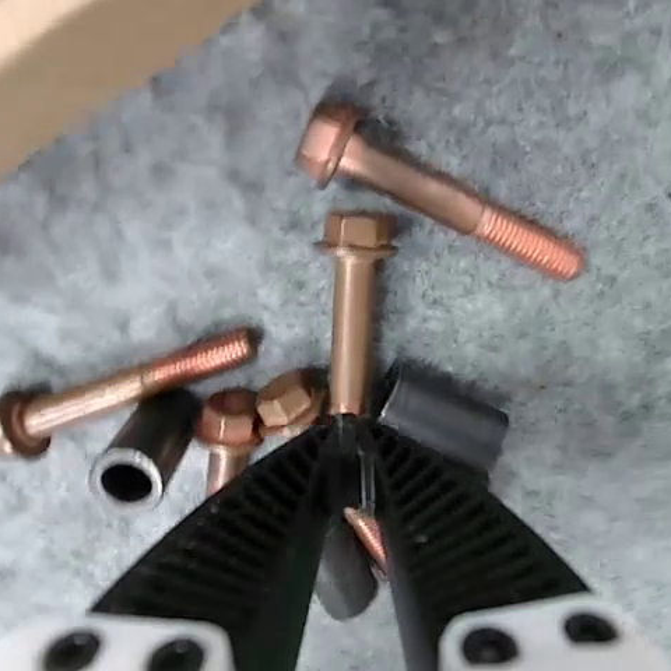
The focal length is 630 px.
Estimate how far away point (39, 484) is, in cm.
19.3
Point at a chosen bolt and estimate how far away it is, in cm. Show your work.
Position in the image: (225, 427)
Edge pixels: (202, 443), (261, 436)
Size in pixels = sqrt((261 - 202)**2 + (443 - 436)**2) = 59 px
Real size ~ 1.6 cm
Depth = focal length * real size / size in pixels = 630 * 1.6 / 59 = 17.1 cm
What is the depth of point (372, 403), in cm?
18.0
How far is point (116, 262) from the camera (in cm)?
16.7
